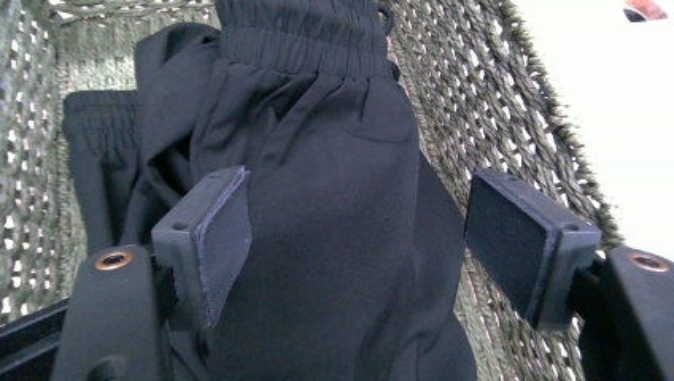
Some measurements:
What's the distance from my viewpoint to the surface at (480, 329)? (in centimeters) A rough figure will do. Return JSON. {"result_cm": 22}
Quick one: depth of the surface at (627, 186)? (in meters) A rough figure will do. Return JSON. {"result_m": 0.26}
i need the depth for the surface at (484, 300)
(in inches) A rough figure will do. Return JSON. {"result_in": 9}
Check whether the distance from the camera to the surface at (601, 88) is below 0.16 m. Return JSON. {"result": false}
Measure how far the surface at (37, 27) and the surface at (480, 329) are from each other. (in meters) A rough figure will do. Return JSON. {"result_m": 0.35}
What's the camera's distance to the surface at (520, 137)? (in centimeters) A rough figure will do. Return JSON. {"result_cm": 17}
